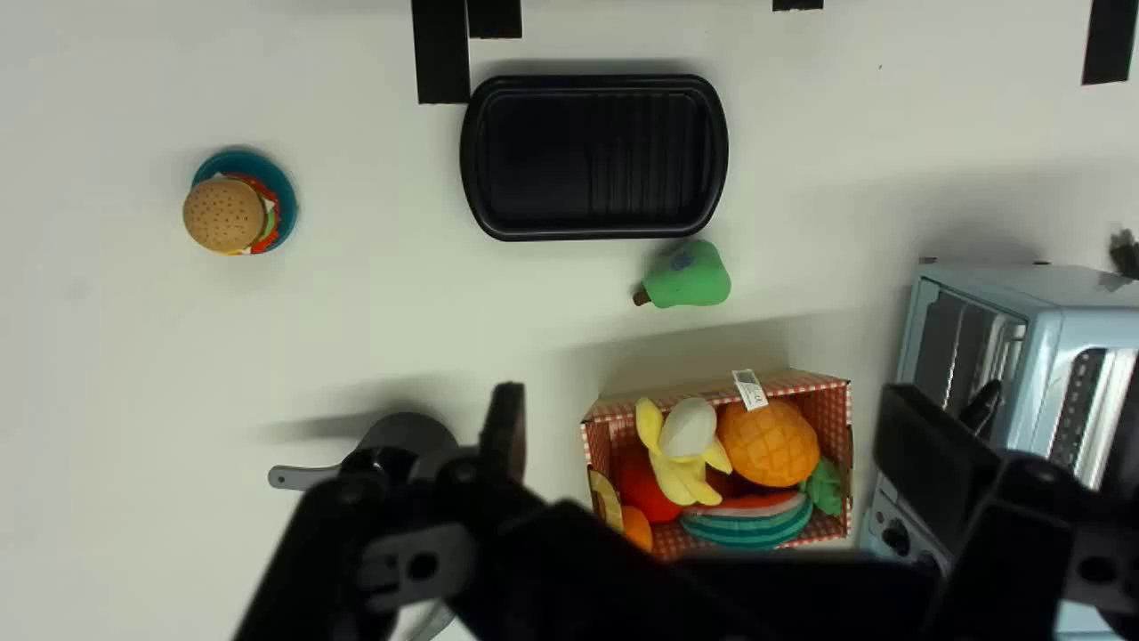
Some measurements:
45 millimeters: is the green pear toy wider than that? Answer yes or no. Yes.
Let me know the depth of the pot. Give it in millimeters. 656
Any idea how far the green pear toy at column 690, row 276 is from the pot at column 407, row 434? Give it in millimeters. 322
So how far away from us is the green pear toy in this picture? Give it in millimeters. 639
